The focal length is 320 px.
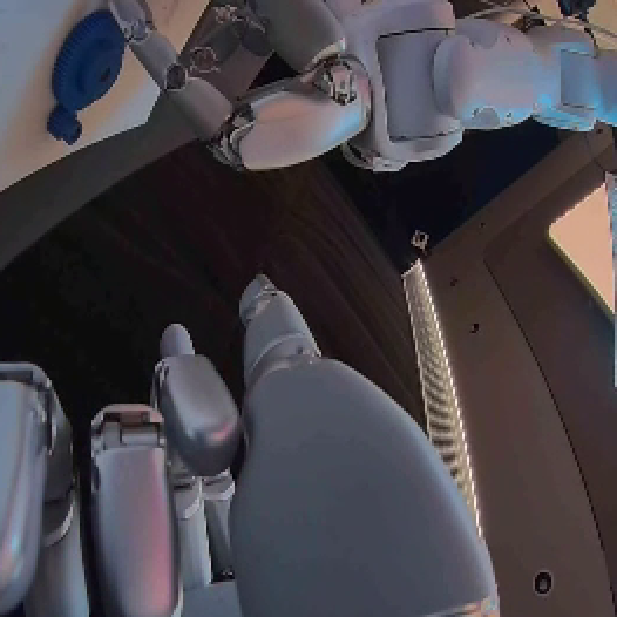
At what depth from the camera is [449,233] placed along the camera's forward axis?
10.768 feet

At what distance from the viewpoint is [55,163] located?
20.6 cm

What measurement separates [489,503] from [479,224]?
89.13 inches

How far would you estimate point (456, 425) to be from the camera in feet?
6.707

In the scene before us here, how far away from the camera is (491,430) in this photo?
5.978 feet

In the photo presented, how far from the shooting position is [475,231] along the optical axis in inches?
119.05

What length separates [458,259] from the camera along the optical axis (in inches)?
117.83

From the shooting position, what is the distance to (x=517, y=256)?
8.043 ft

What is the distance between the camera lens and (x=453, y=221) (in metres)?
3.207

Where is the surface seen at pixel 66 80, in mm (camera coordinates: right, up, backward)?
(-145, 128, -150)

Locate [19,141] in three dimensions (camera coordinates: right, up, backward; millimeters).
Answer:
(-182, 102, -146)

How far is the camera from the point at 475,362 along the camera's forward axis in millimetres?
2223

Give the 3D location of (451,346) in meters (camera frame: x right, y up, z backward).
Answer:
(1.186, -0.208, -2.484)
